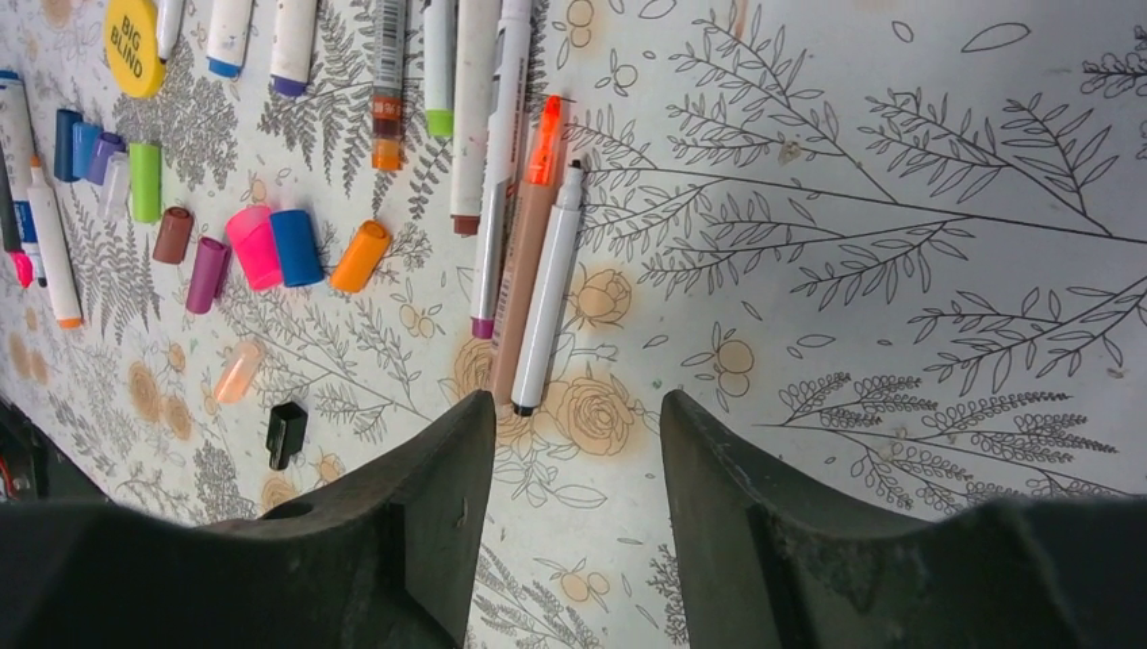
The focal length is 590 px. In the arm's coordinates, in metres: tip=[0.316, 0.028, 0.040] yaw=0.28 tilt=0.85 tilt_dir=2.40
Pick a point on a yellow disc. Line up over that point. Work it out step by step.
Yellow disc: pixel (125, 37)
Going straight down, the gripper lands at: (639, 371)
Offset right in the image ≈ -0.280 m
Offset up in the image ≈ 0.140 m
Image right, in the arm's axes = (cos(yaw), sin(yaw)) = (cos(0.28), sin(0.28)) = (0.961, 0.276)
Image up, in the arm's axes = (-sin(yaw), cos(yaw)) = (-0.276, 0.961)
Move = offset right × image right + offset up × image up = -0.280 × (0.961, 0.276) + 0.140 × (-0.276, 0.961) = (-0.308, 0.057) m
Goal = tip + move = (0.316, 0.028) + (-0.308, 0.057) = (0.008, 0.085) m
Length of the move = √((-0.308)² + 0.057²) = 0.313 m
Already lined up (within 0.02 m)? 0.313 ≥ 0.02, so no
